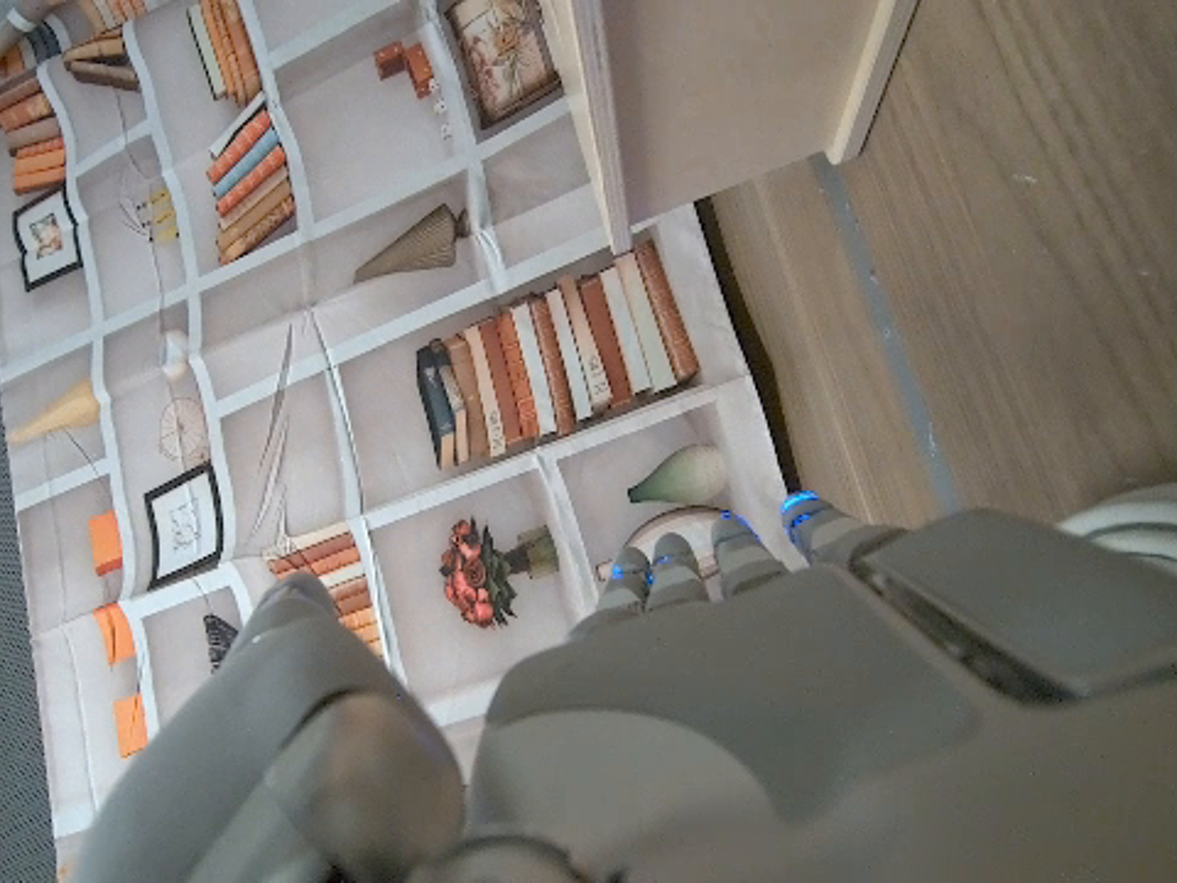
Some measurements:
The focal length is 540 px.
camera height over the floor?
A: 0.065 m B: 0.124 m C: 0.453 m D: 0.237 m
B: 0.124 m

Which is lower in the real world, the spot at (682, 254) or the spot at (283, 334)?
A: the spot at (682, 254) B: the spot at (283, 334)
A: the spot at (682, 254)

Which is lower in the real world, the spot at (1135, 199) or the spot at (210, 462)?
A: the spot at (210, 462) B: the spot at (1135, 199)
B: the spot at (1135, 199)

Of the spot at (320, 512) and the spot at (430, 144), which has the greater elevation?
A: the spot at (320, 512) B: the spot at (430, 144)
A: the spot at (320, 512)

